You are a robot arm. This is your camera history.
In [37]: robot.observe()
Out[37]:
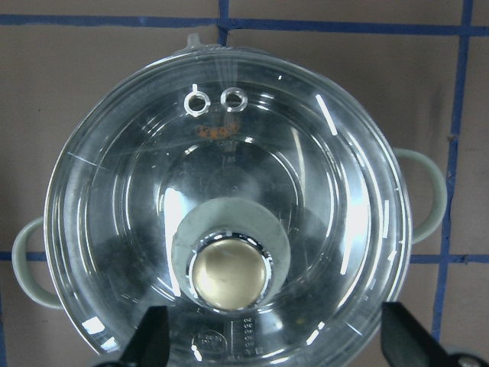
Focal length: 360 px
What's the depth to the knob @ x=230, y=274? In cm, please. 17.9 centimetres
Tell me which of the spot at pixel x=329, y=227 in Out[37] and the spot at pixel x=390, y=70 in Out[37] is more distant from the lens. the spot at pixel x=390, y=70 in Out[37]
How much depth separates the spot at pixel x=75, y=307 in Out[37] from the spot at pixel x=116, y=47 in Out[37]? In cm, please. 10.9 centimetres
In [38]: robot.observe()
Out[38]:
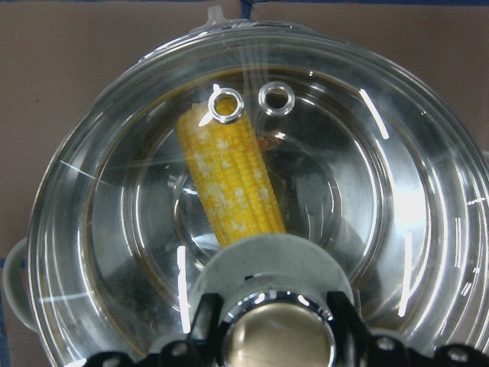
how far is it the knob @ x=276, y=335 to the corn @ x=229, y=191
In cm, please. 11.4 centimetres
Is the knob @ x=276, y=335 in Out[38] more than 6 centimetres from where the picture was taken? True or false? true
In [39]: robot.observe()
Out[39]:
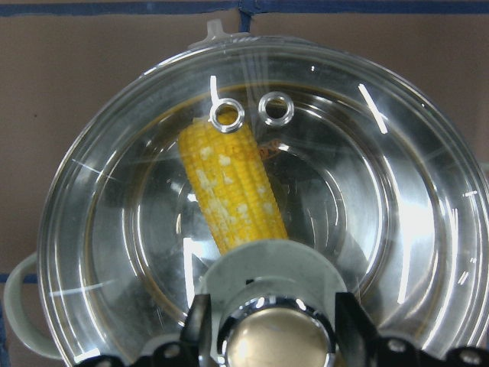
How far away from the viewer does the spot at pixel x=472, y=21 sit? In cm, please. 29.1 centimetres
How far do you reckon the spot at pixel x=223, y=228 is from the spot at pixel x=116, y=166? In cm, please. 7.6 centimetres
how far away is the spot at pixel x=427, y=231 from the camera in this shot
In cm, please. 21.6 centimetres
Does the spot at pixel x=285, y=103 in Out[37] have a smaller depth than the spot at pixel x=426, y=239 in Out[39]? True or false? false
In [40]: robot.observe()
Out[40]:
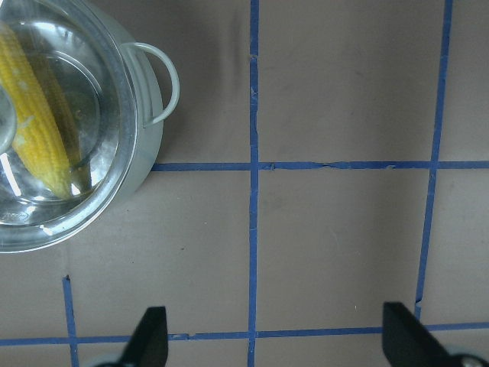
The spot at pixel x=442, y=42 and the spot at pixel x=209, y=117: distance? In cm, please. 30.0 centimetres
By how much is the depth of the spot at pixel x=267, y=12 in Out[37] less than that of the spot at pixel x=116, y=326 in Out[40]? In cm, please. 13.4 centimetres
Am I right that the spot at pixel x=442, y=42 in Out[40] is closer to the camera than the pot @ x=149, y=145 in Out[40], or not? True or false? false
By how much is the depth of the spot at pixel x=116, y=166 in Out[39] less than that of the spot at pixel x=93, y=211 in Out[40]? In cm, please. 10.8 centimetres
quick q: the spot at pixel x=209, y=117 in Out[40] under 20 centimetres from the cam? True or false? false
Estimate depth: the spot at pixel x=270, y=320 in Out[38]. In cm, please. 13.0 centimetres
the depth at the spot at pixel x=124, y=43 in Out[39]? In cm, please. 29.6 centimetres
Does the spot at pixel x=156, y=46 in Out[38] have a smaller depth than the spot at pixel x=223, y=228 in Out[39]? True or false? false
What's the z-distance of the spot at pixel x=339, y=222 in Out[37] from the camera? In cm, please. 28.5 centimetres
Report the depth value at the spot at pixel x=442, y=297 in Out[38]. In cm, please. 20.1 centimetres
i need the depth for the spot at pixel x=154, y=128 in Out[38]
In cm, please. 21.0 centimetres
